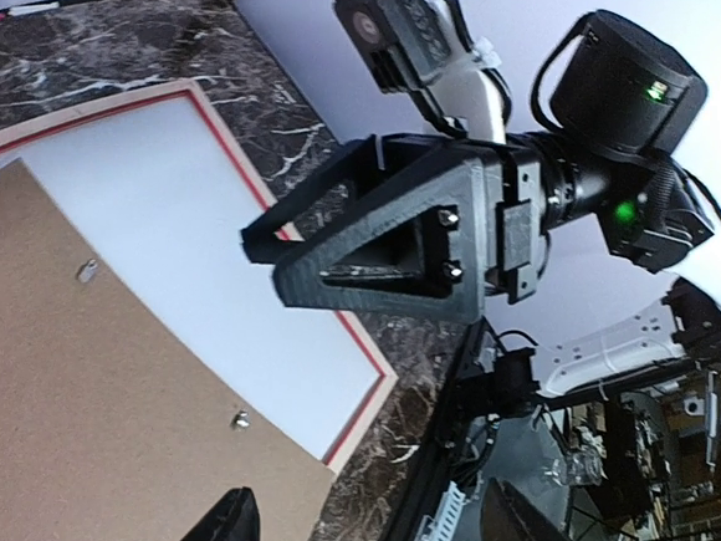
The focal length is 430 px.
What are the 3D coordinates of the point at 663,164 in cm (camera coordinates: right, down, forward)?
(16.4, -5.8, 18.7)

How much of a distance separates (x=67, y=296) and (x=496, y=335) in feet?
2.378

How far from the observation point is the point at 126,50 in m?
0.397

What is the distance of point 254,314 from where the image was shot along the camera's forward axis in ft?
1.359

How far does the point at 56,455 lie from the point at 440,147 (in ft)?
1.006

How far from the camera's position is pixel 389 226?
14.2 cm

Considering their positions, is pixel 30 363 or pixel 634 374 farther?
pixel 634 374

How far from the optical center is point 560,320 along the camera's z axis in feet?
2.371

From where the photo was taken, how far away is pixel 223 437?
0.321m

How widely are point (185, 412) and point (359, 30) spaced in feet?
0.962

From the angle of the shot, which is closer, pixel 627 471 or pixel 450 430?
pixel 450 430

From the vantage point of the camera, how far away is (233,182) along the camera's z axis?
0.455m

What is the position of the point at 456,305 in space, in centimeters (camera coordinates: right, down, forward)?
(3.7, 1.3, 15.9)

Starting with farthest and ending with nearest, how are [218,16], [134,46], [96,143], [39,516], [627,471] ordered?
[627,471]
[218,16]
[134,46]
[96,143]
[39,516]

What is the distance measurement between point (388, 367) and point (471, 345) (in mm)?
246

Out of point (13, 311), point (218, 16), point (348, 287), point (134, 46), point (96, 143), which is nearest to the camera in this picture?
point (348, 287)

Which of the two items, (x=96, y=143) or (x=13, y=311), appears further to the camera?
(x=96, y=143)

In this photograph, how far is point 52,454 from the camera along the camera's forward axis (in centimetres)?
22.3

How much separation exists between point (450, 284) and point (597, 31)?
5.36 inches

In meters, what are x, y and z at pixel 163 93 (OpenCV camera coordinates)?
(-0.218, -0.196, 0.411)

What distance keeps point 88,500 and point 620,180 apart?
16.00 inches

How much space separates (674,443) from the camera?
12.375ft

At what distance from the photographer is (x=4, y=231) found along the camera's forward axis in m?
0.250
